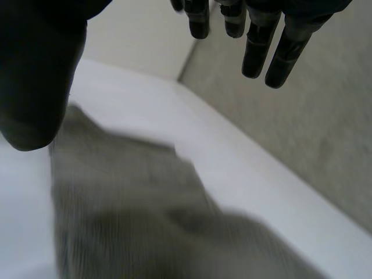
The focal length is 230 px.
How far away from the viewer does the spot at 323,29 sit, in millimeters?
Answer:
589 millimeters.
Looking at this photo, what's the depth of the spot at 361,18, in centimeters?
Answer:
53.5 centimeters.
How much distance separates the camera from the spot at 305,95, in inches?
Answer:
24.4 inches.
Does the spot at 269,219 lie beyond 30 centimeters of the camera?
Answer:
Yes.
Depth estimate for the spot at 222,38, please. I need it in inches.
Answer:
32.1 inches.
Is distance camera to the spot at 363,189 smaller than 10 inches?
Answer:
No.
